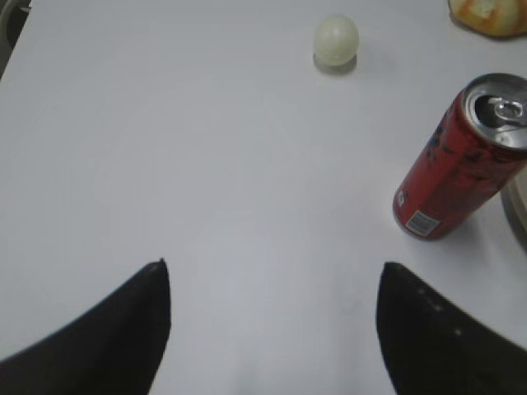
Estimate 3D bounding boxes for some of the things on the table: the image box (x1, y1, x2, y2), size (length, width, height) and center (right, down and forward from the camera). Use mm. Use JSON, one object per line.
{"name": "white ball", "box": [314, 14, 359, 67], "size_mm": [43, 39, 42], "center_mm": [71, -152, 406]}

